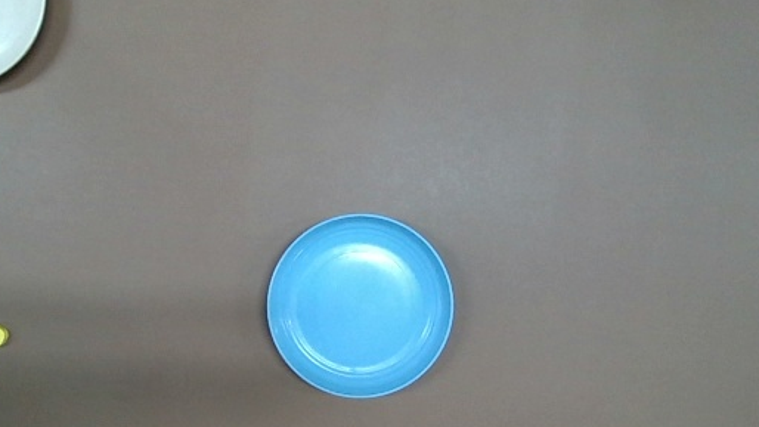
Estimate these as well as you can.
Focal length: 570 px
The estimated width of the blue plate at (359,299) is 196 mm.
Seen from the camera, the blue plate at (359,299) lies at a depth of 624 mm.
